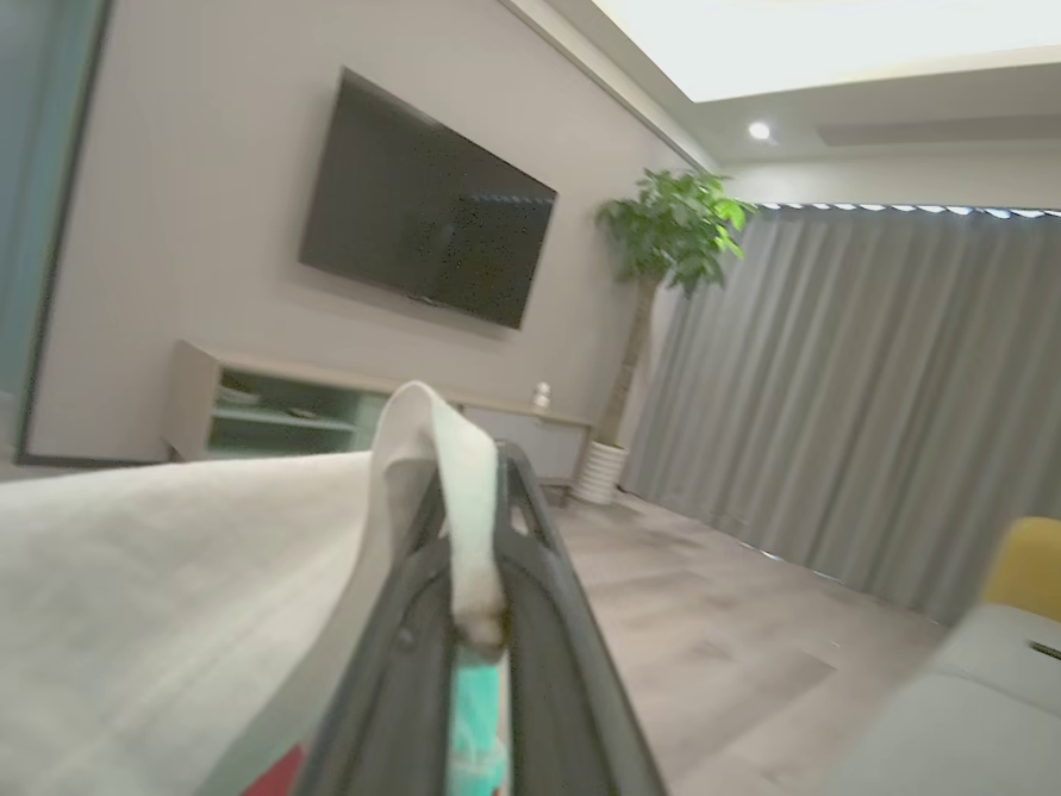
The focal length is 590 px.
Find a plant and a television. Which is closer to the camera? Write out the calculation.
Plant: pixel (672, 236), depth: about 322.4 cm
Television: pixel (423, 218), depth: about 247.5 cm
Comparison: 247.5 < 322.4
Closer to the camera: television
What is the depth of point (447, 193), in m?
2.521
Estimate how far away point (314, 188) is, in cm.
215.5
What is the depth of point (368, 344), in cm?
254.4
